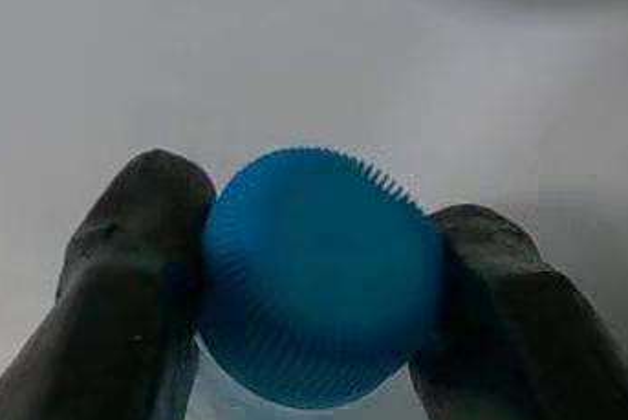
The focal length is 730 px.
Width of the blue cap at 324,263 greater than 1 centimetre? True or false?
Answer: true
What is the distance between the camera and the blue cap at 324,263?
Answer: Its depth is about 8.2 centimetres.
